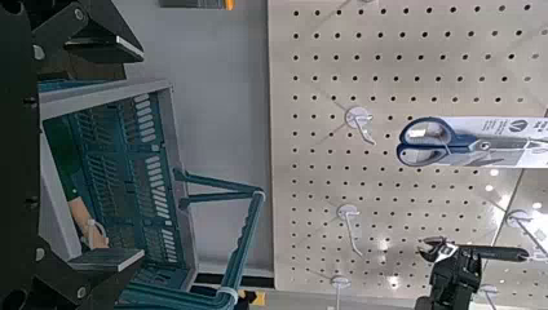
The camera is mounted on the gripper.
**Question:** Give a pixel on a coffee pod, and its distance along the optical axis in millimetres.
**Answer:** I can't find the coffee pod in this picture.

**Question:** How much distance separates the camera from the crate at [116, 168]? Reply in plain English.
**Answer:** The estimated depth of the crate at [116, 168] from the camera is 391 mm.

